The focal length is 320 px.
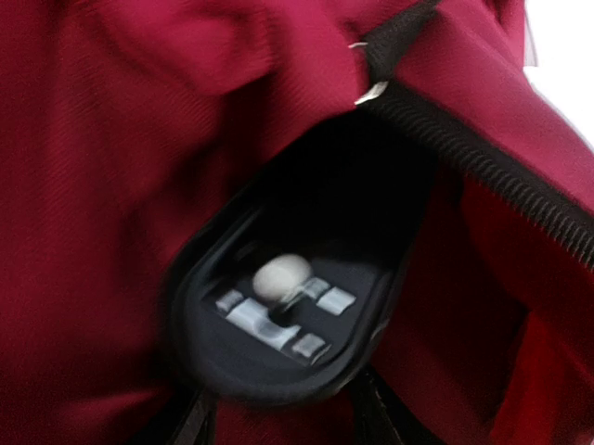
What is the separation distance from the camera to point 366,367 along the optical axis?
0.09 metres

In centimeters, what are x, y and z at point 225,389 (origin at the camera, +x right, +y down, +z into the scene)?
(-1.2, 3.3, 5.3)

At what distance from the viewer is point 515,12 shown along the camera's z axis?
12.7 centimetres

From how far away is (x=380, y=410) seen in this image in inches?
2.59

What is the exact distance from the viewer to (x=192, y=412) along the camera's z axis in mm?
67

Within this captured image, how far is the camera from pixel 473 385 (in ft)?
0.34

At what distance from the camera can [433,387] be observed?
10.1cm

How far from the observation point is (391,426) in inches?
2.30

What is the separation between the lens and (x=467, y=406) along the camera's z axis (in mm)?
99

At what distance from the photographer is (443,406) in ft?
0.32
